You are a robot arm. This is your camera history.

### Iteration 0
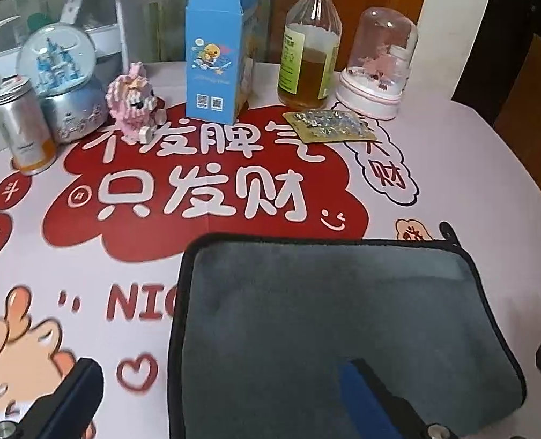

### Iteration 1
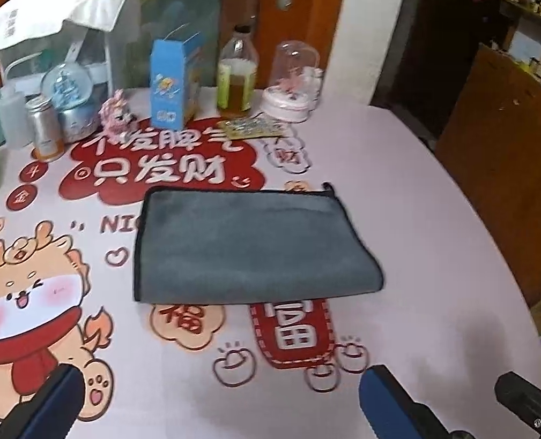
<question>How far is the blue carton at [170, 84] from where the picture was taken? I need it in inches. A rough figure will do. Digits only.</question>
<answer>21</answer>
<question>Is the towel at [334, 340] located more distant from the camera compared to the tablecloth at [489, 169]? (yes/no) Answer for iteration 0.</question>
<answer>No.</answer>
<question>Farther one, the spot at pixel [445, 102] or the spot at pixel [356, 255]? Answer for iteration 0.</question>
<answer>spot at pixel [445, 102]</answer>
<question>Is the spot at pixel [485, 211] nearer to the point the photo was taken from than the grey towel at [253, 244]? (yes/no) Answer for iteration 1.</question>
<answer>No.</answer>
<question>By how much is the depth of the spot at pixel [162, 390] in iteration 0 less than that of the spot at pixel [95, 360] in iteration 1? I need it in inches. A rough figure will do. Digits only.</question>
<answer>3</answer>
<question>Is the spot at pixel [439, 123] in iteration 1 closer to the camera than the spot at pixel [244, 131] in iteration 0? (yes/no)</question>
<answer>No.</answer>
